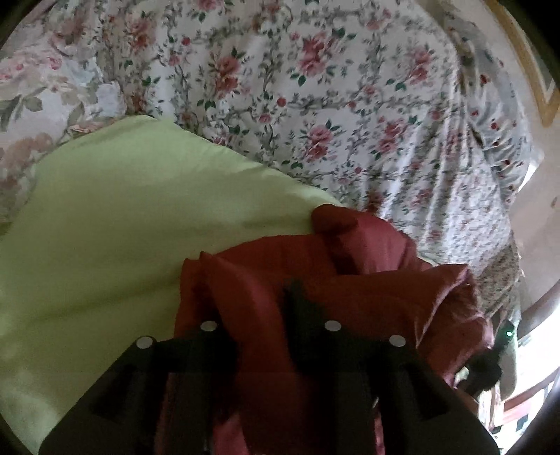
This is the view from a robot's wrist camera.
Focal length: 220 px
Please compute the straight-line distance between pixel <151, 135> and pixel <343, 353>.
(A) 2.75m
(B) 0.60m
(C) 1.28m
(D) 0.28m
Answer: (D) 0.28m
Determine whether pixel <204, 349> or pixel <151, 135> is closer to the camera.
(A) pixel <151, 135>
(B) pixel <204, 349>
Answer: (B) pixel <204, 349>
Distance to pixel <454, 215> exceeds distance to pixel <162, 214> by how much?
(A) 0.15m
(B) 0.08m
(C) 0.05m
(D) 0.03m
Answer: (A) 0.15m
